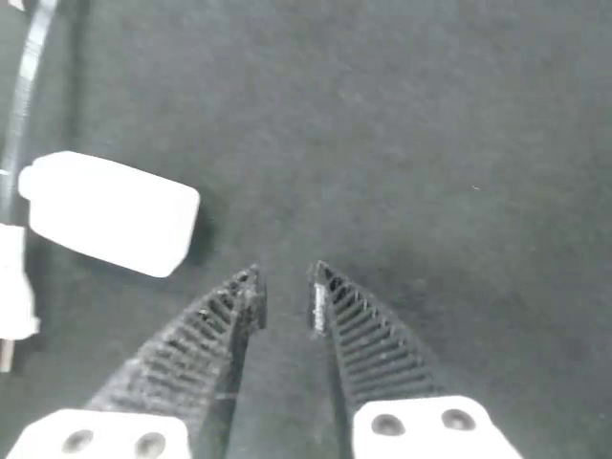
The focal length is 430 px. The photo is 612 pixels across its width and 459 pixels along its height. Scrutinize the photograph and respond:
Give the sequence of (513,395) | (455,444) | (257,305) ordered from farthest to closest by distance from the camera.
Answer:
(513,395)
(257,305)
(455,444)

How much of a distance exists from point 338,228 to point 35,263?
0.12 metres

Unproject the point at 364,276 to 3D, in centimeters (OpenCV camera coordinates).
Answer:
(2.5, 2.0, 16.5)

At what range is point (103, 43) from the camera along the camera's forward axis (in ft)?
0.56

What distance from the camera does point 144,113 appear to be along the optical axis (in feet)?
0.56

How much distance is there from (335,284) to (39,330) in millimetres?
117

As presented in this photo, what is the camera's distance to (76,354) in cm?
16.3

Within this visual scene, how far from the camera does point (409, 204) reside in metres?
0.17

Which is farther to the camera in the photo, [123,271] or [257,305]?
[123,271]

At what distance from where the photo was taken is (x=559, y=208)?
16.7 centimetres

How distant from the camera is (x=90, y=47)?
17.1 centimetres

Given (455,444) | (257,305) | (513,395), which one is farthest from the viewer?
(513,395)

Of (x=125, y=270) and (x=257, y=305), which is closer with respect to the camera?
(x=257, y=305)

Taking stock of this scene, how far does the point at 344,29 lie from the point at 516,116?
0.07 m

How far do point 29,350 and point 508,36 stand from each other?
8.65 inches

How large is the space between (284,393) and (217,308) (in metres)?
0.07

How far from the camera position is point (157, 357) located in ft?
0.30

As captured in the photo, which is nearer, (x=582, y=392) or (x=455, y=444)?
(x=455, y=444)

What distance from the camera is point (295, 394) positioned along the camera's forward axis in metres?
0.16

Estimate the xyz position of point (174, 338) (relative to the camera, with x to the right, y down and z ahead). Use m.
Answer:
(-0.028, 0.025, 0.096)

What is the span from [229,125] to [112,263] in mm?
69

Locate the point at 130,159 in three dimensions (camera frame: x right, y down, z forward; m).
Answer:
(-0.065, -0.025, 0.168)

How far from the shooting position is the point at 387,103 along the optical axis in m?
0.17
